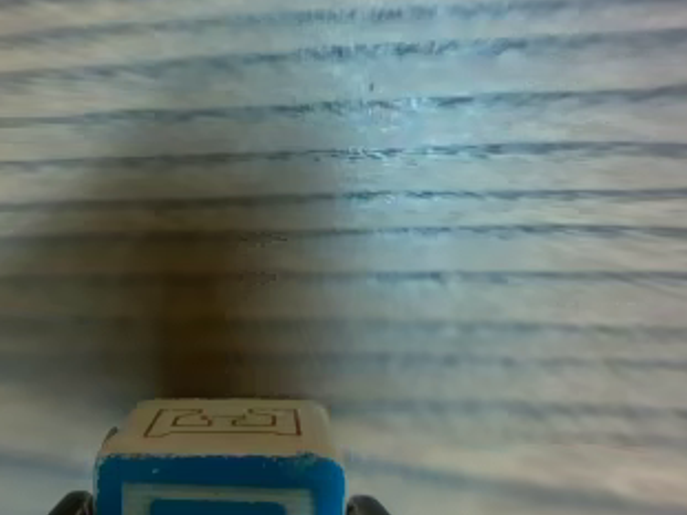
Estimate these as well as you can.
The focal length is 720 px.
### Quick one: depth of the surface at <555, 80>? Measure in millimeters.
128 mm

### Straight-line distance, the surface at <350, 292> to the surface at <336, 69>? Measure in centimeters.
3.8 cm

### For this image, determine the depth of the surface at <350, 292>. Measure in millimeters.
125 mm

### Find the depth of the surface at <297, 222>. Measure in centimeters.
12.3 cm

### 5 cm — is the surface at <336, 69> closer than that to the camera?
No

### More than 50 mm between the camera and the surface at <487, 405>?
Yes

